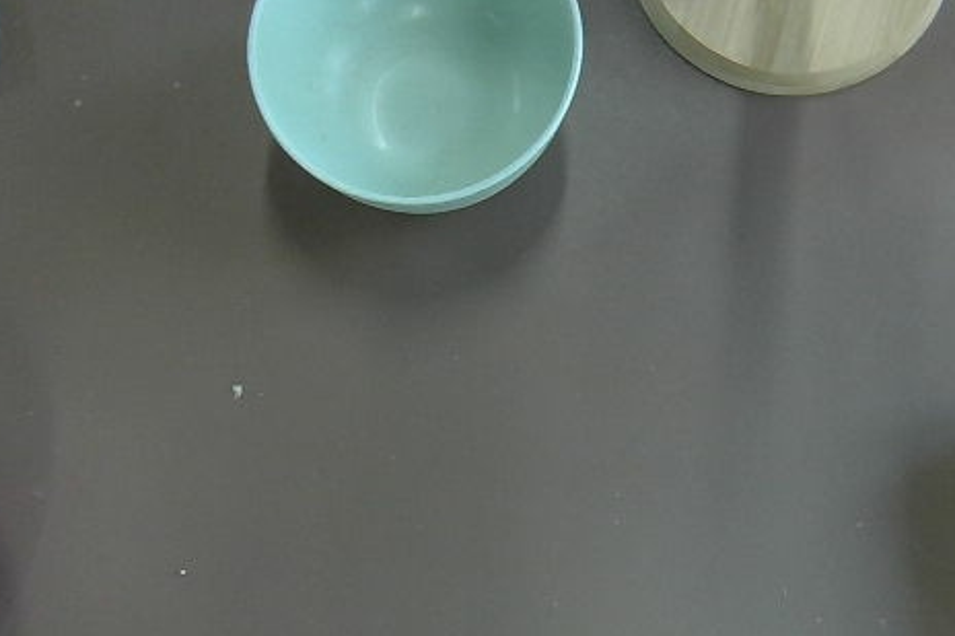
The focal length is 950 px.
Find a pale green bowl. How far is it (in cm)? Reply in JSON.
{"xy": [416, 71], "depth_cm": 42.8}
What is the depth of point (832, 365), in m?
0.42
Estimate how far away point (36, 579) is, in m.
0.41
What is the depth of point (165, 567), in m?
0.41
